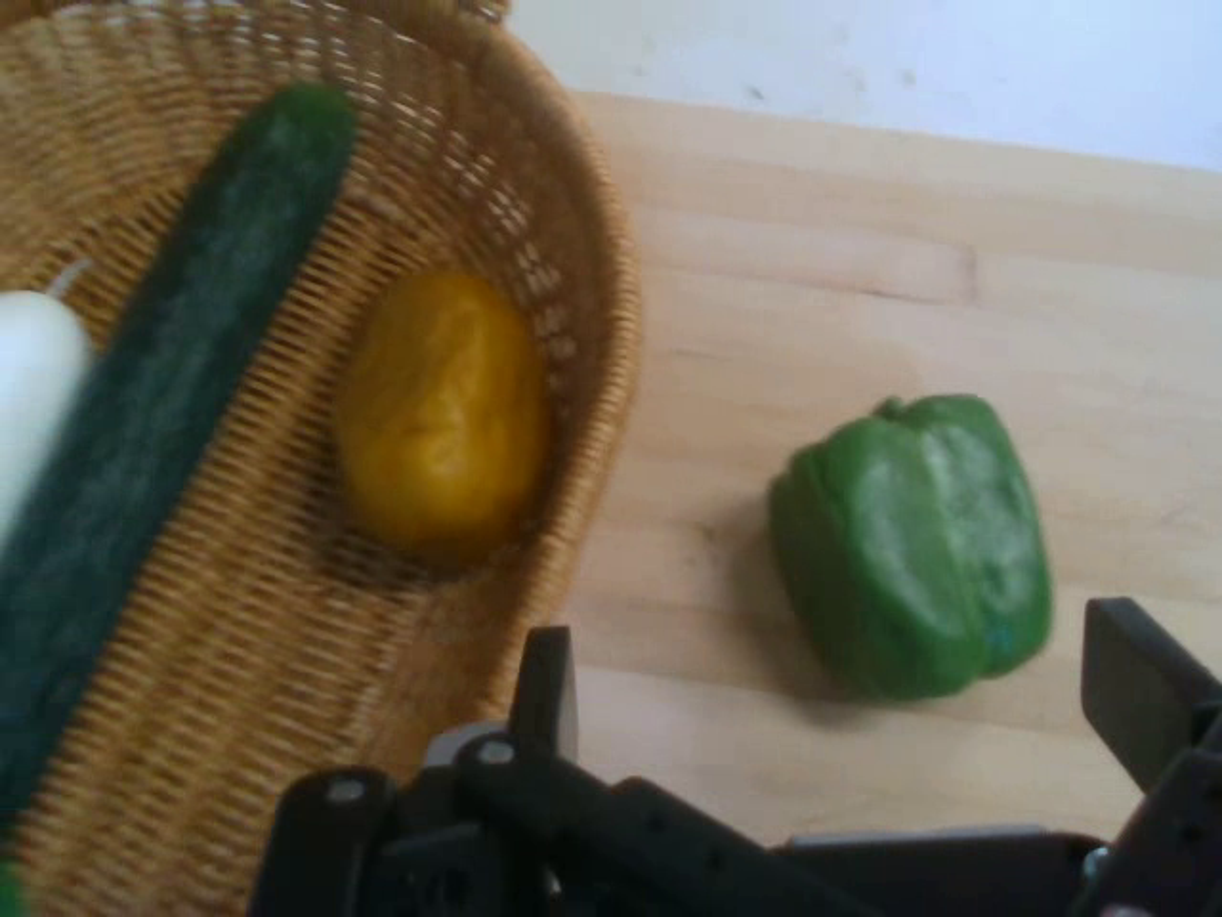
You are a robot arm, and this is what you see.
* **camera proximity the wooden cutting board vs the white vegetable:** The white vegetable
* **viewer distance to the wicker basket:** 32.7 cm
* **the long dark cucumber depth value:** 33.7 cm
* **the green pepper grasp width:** 7.6 cm
